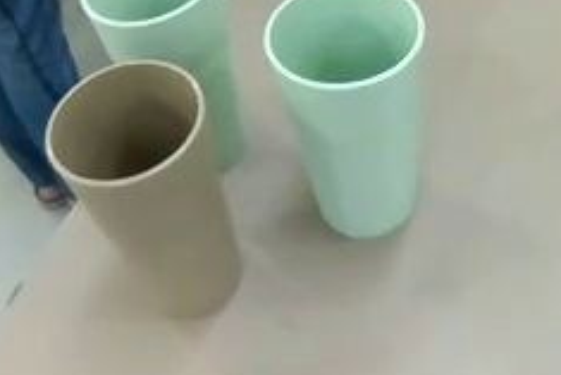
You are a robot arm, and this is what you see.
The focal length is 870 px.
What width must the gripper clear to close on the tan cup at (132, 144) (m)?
0.077
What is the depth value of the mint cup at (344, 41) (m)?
0.521
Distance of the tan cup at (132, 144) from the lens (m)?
0.500
